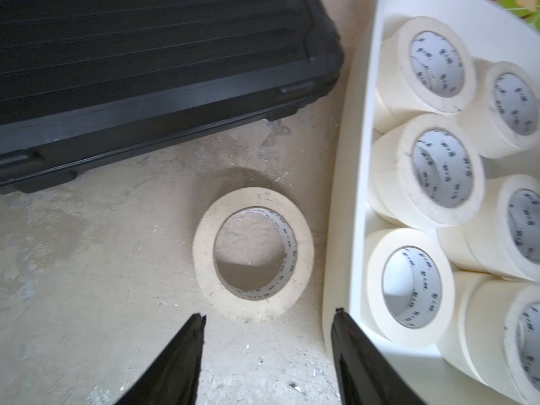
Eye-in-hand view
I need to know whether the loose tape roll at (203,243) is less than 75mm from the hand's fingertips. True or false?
false

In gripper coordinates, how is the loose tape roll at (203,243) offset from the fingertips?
left 61mm, then down 37mm, then forward 101mm

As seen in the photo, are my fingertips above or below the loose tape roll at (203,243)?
below

